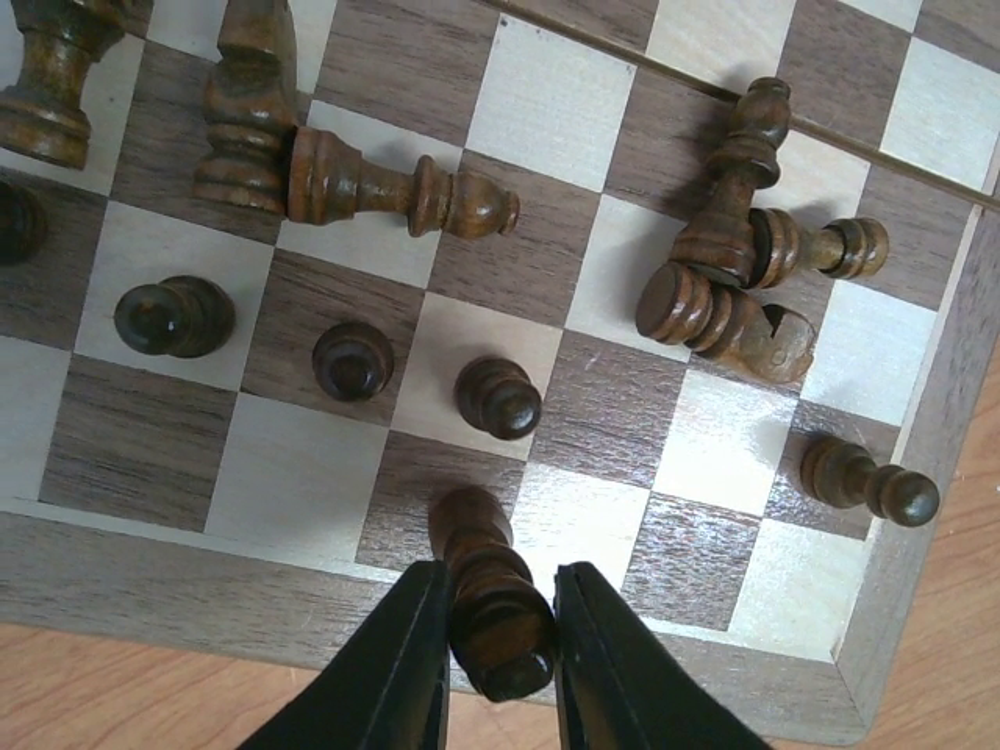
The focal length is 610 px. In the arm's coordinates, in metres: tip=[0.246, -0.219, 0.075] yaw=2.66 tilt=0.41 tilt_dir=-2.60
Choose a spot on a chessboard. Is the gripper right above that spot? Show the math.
Chessboard: pixel (203, 503)
Spot straight below the gripper: (503, 600)
Gap right in the image ≈ -0.053 m
Gap up in the image ≈ 0.007 m
Image right, in the arm's axes = (cos(yaw), sin(yaw)) = (cos(2.66), sin(2.66)) = (-0.886, 0.463)
Image up, in the arm's axes = (-sin(yaw), cos(yaw)) = (-0.463, -0.886)
Move = gap right · image right + gap up · image up = -0.053 · (-0.886, 0.463) + 0.007 · (-0.463, -0.886) = (0.044, -0.031) m
Goal = tip + move = (0.246, -0.219) + (0.044, -0.031) = (0.290, -0.250) m
Length of the move = √(0.044² + (-0.031)²) = 0.054 m
Lined up (within 0.02 m)? 0.054 ≥ 0.02, so no
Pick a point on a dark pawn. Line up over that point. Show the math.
Dark pawn: pixel (182, 316)
Spot straight below the gripper: (503, 600)
Gap right in the image ≈ -0.048 m
Gap up in the image ≈ 0.045 m
Image right, in the arm's axes = (cos(yaw), sin(yaw)) = (cos(2.66), sin(2.66)) = (-0.886, 0.463)
Image up, in the arm's axes = (-sin(yaw), cos(yaw)) = (-0.463, -0.886)
Move = gap right · image right + gap up · image up = -0.048 · (-0.886, 0.463) + 0.045 · (-0.463, -0.886) = (0.022, -0.062) m
Goal = tip + move = (0.246, -0.219) + (0.022, -0.062) = (0.268, -0.281) m
Length of the move = √(0.022² + (-0.062)²) = 0.066 m
Already lined up (within 0.02 m)? 0.066 ≥ 0.02, so no
